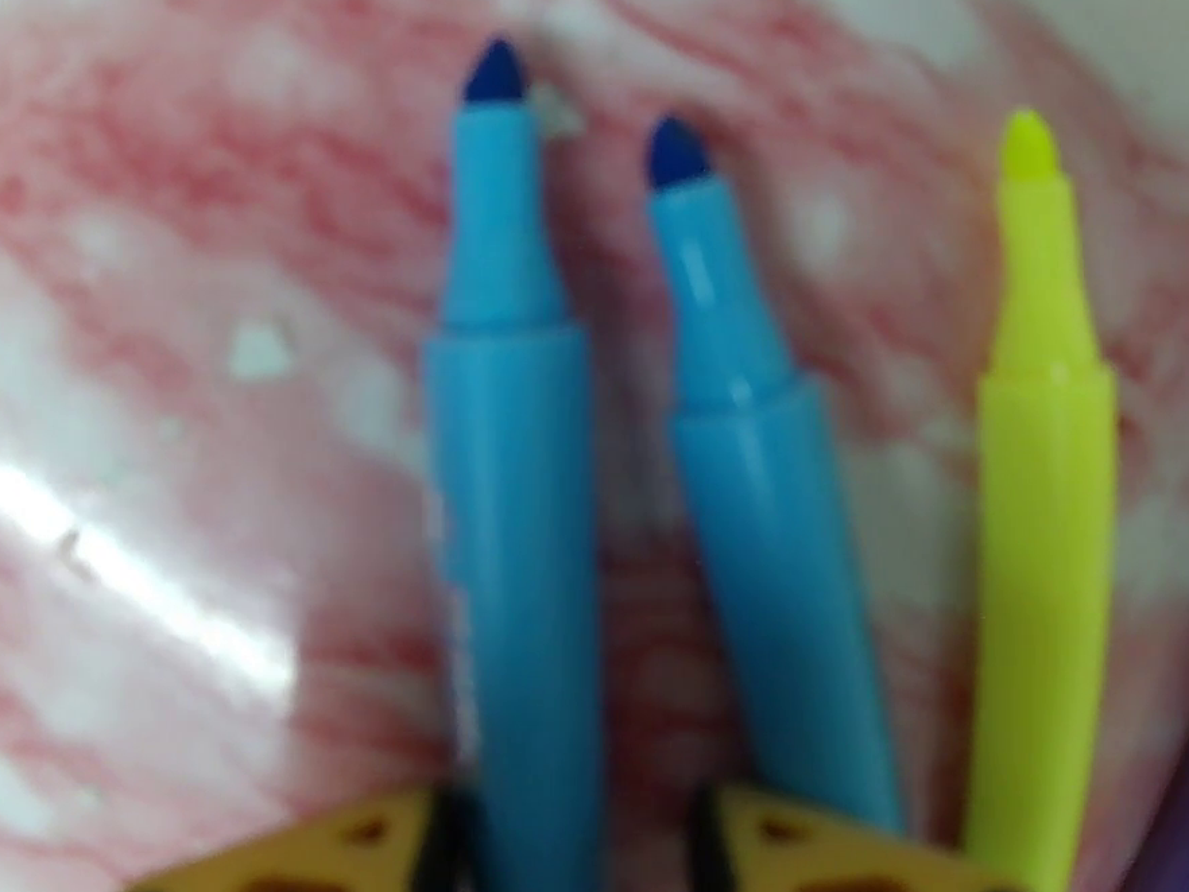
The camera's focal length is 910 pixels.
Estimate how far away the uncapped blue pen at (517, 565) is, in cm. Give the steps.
Actual span ≈ 1.4 cm
Endpoints: (440, 569), (596, 562)
Span in the image = sqrt((596 - 440)^2 + (569 - 562)^2) = 156 px
Distance from the camera = focal length * actual span / span in the image = 910 * 1.4 / 156 = 8.2 cm
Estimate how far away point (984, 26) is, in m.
0.085
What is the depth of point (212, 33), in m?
0.082
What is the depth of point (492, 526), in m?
0.077
